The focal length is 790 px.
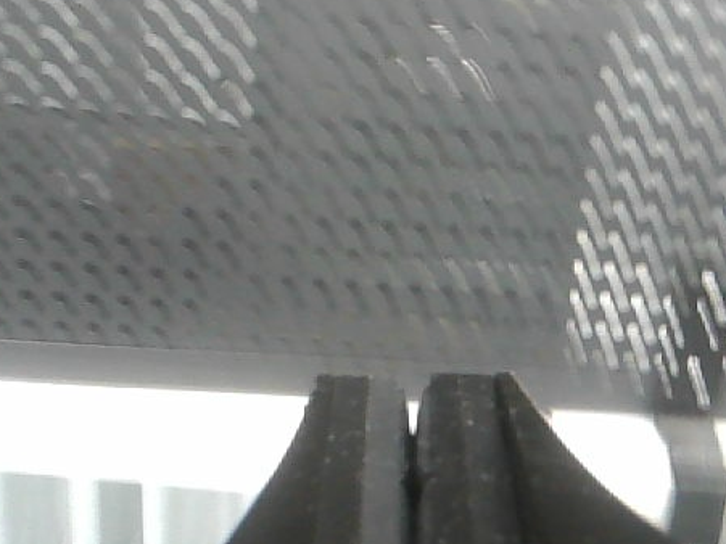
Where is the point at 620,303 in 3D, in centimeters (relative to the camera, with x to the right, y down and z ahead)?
(13.0, 1.6, 40.0)

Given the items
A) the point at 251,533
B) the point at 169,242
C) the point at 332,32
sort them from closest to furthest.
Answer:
the point at 251,533
the point at 332,32
the point at 169,242

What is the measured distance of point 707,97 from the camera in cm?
36.4

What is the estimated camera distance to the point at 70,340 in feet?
1.388

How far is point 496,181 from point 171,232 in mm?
162

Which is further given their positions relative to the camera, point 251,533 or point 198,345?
point 198,345

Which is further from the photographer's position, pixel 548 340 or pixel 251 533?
pixel 548 340

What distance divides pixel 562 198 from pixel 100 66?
8.94 inches

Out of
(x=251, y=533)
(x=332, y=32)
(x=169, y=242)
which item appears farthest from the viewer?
(x=169, y=242)

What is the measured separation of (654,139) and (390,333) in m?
0.162

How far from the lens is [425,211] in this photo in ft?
1.276

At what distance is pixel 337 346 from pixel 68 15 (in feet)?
0.667

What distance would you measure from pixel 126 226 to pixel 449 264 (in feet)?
0.526

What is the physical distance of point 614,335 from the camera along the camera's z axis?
40.7cm

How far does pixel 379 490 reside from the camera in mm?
84

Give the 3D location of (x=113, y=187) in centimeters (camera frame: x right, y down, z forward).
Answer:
(-12.0, -4.1, 39.4)

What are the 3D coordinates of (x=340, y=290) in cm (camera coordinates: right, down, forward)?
(-1.1, 0.9, 40.6)

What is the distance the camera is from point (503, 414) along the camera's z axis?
100 millimetres

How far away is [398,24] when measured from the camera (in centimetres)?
36.0

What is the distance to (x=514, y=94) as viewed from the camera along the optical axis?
14.46 inches

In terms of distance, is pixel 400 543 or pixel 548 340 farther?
pixel 548 340

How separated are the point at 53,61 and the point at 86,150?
1.68 inches

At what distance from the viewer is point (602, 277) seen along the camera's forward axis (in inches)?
15.61
